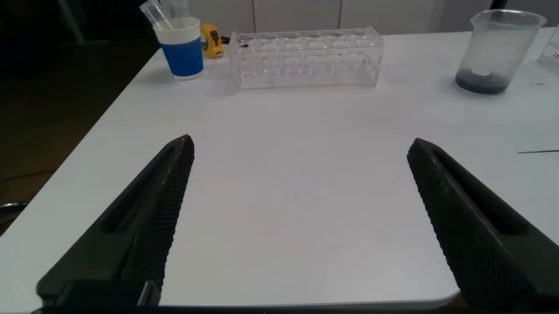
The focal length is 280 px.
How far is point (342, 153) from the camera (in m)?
0.343
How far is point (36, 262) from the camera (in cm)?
25.1
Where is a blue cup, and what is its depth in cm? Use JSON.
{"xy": [179, 39], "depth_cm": 46.2}
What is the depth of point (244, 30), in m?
1.304
